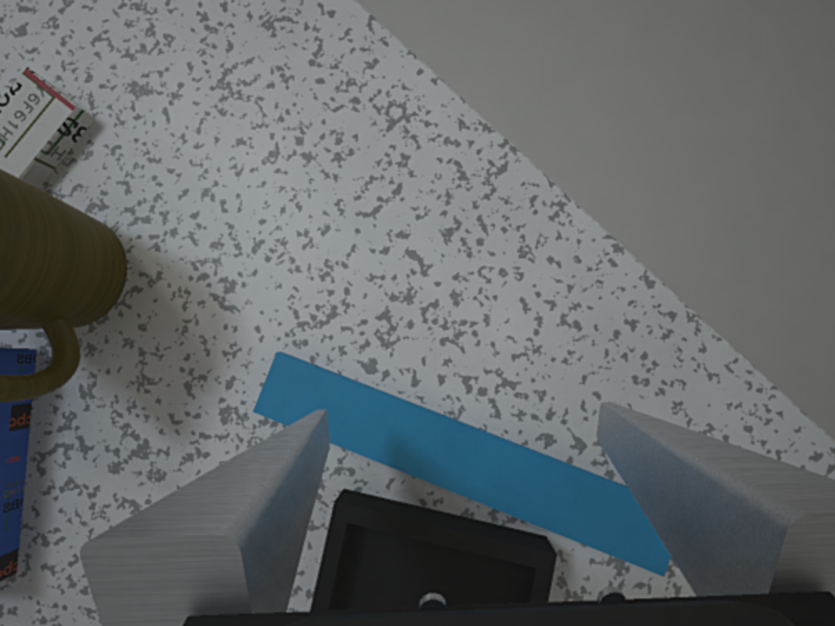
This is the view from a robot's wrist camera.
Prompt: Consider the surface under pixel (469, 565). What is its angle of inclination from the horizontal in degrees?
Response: 0

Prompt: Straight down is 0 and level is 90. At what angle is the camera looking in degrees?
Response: 7

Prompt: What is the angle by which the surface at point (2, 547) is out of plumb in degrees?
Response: 0

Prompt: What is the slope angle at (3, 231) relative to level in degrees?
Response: 87

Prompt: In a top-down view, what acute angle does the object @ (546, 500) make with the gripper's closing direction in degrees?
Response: 22

